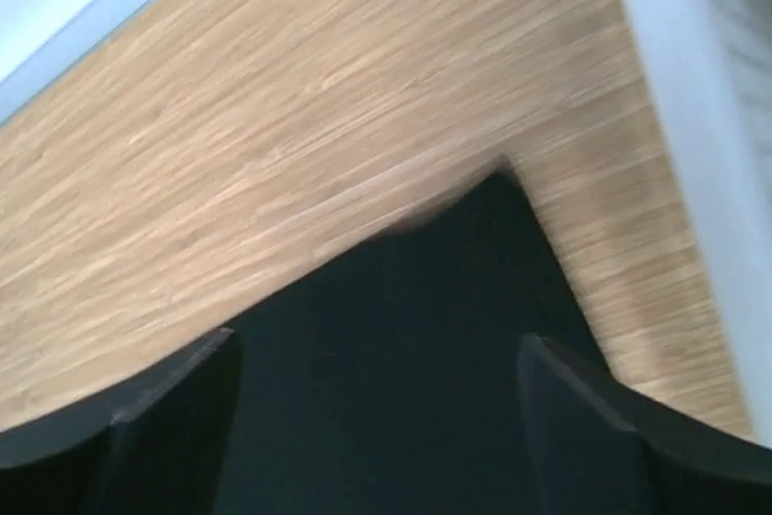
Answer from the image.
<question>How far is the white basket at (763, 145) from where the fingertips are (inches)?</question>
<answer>3.7 inches from the fingertips.</answer>
